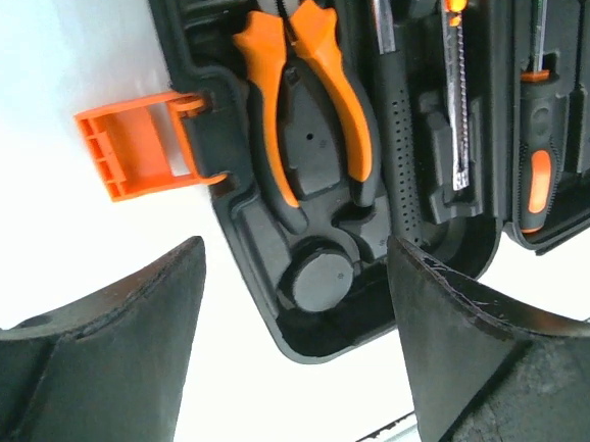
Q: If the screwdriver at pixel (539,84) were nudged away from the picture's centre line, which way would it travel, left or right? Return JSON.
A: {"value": "right"}
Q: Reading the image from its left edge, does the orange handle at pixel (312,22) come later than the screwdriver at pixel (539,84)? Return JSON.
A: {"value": "no"}
